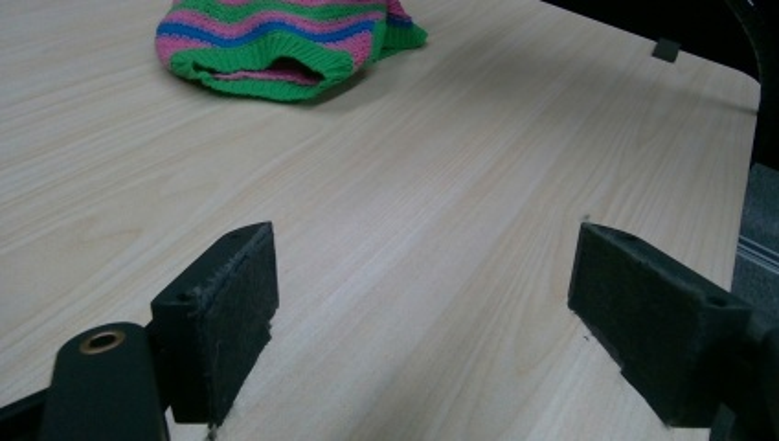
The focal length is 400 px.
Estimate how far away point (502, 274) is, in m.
0.188
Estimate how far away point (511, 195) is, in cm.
22.4
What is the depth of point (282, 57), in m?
0.272
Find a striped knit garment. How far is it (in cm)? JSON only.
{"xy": [274, 50], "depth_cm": 26.1}
